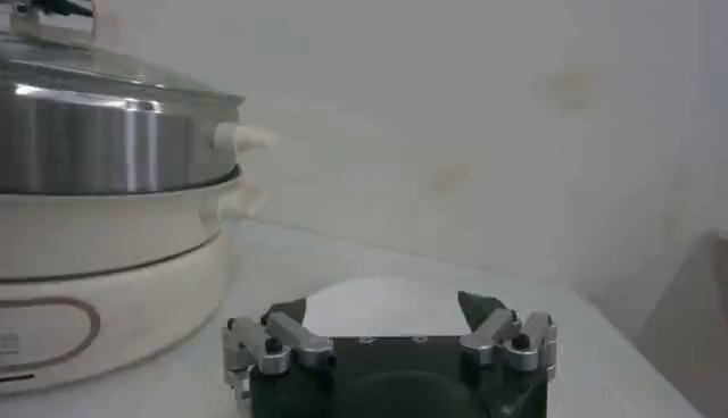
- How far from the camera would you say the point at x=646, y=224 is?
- Looks like 59.9 cm.
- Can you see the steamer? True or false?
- true
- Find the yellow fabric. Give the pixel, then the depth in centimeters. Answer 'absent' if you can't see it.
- absent
